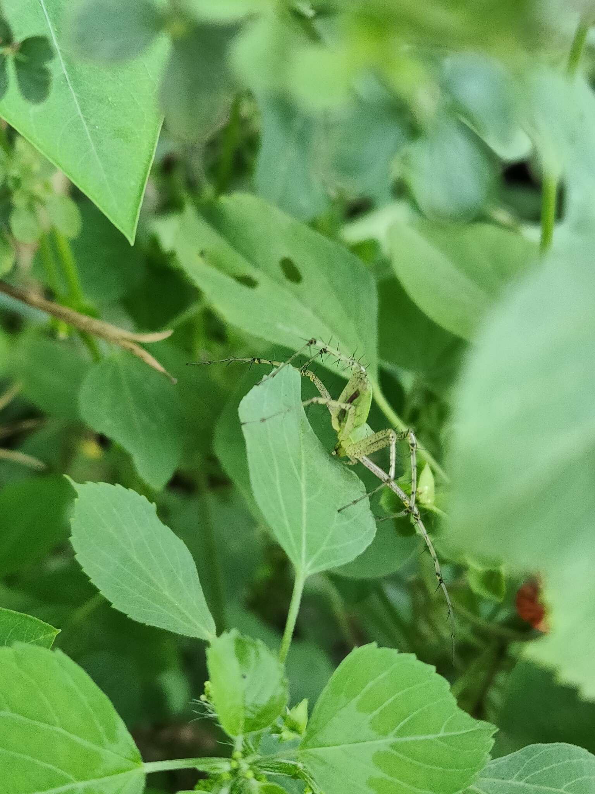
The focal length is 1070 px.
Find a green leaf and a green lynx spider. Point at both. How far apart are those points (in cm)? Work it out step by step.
Green leaf: pixel (301, 480), depth ≈ 12.7 cm
Green lynx spider: pixel (359, 434), depth ≈ 14.2 cm
Difference in the image plane ≈ 0.9 cm
Depth difference = 14.2 − 12.7 = 1.5 cm
Straight-line distance = √(difference in the image plane² + depth difference²) = √(0.9² + 1.5²) = 1.7 cm
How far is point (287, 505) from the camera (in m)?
0.126
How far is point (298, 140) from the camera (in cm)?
17.6
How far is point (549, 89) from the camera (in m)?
0.112
